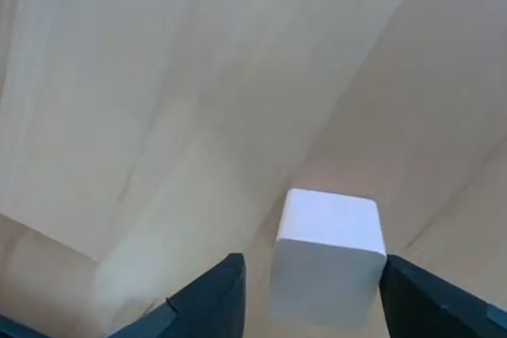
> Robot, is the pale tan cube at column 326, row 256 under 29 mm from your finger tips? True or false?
true
